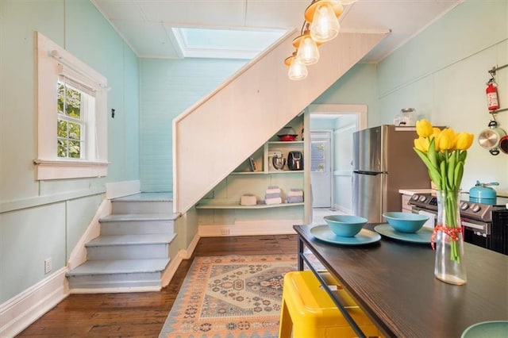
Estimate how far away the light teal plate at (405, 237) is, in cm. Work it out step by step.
Edges: (373, 229), (432, 234)
Physical size ≈ 29.2 cm
Size in pixels = √((432 - 373)² + (234 - 229)²) = 59 px
Focal length ≈ 230 px
Distance = focal length · physical size / size in pixels = 230 · 29.2 / 59 = 113.8 cm
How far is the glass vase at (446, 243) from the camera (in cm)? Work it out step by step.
Edges: (457, 192), (459, 285)
Physical size ≈ 29.0 cm
Size in pixels = √((459 - 457)² + (285 - 192)²) = 93 px
Distance = focal length · physical size / size in pixels = 230 · 29.0 / 93 = 71.7 cm
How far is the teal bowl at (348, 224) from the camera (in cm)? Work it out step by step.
Edges: (324, 220), (367, 220)
Physical size ≈ 20.3 cm
Size in pixels = 367 - 324 = 43 px
Distance = focal length · physical size / size in pixels = 230 · 20.3 / 43 = 108.6 cm
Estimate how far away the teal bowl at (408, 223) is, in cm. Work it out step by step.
Edges: (383, 214), (428, 220)
Physical size ≈ 22.7 cm
Size in pixels = √((428 - 383)² + (220 - 214)²) = 45 px
Distance = focal length · physical size / size in pixels = 230 · 22.7 / 45 = 116.0 cm
